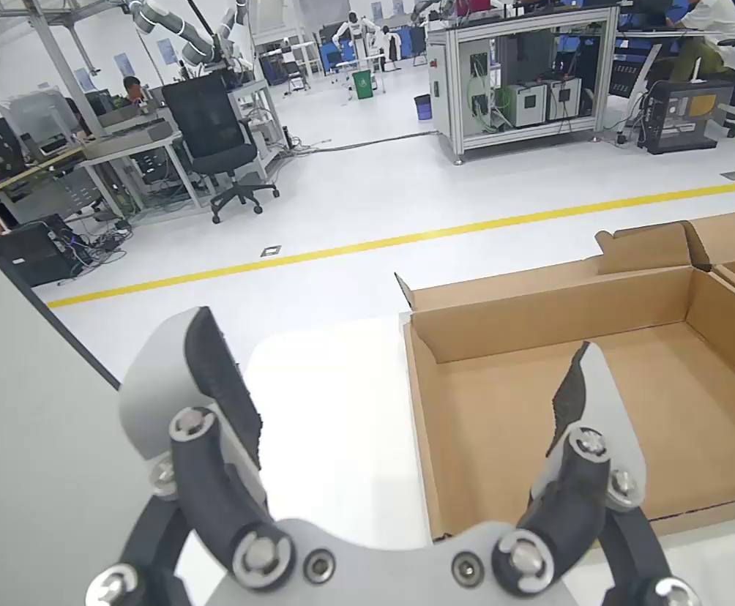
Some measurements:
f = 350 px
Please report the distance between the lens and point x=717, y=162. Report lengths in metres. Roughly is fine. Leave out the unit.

2.12

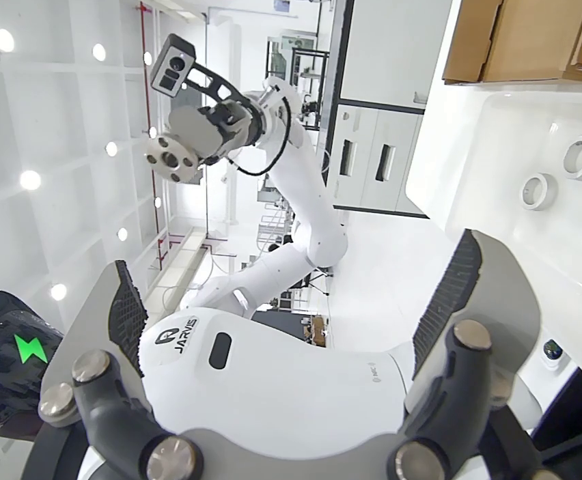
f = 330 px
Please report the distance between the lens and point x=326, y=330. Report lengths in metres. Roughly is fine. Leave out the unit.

5.16

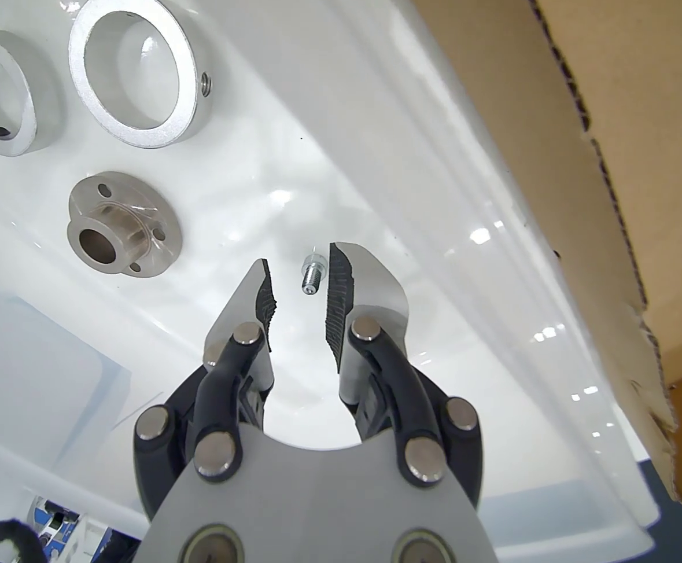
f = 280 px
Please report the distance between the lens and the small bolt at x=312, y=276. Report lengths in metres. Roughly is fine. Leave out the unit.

0.13

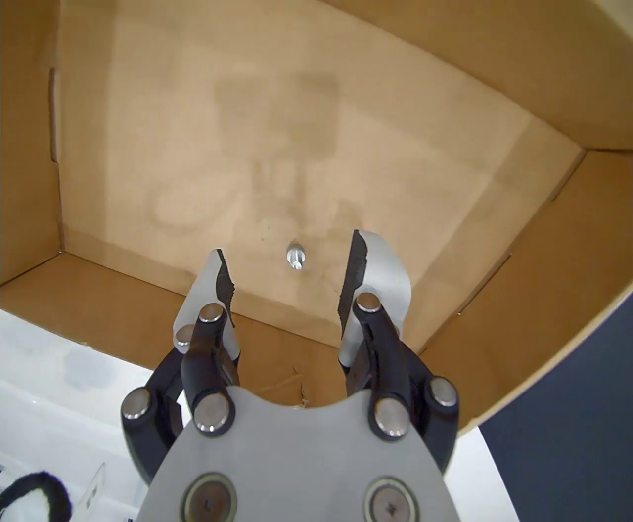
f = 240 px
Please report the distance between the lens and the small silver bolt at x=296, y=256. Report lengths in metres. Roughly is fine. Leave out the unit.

0.15

